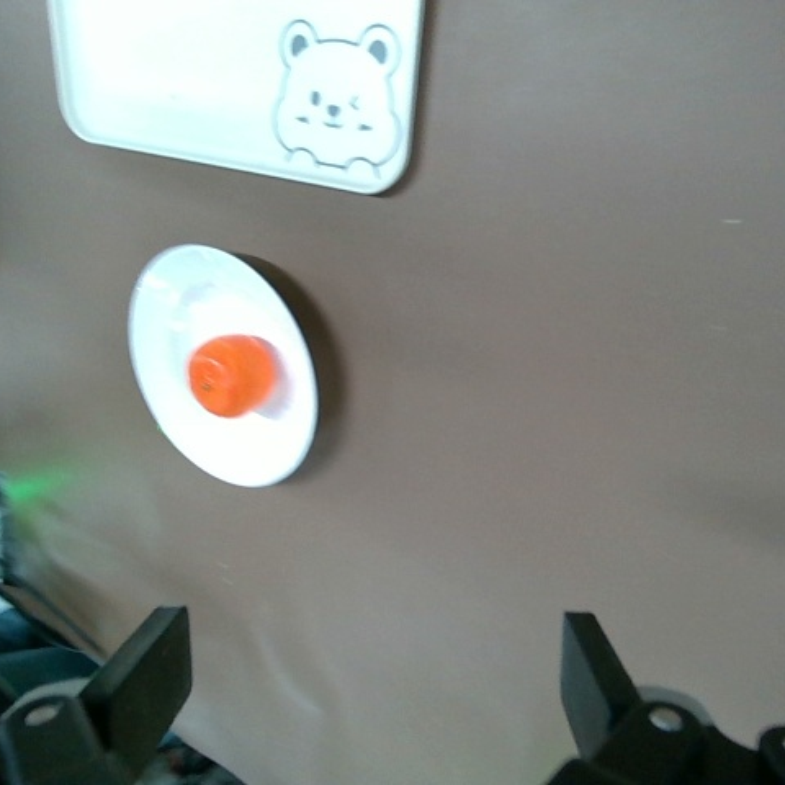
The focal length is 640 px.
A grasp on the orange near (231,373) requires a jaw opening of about 78 mm.
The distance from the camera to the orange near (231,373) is 535 mm.
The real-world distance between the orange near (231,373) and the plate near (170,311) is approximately 118 mm.
